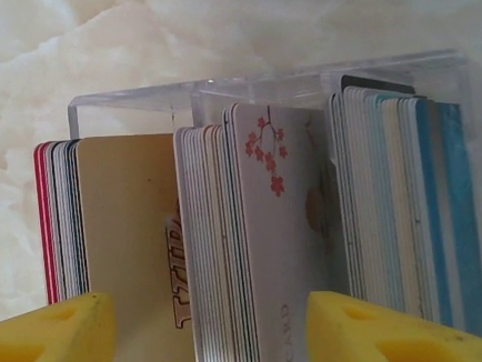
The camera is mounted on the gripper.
1. Right or left: which way would the beige card @ [123, 233] need to move to be horizontally centred in the frame?
right
2. Is the beige card @ [123, 233] on the right-hand or left-hand side of the credit cards @ [208, 243] in this picture?
left
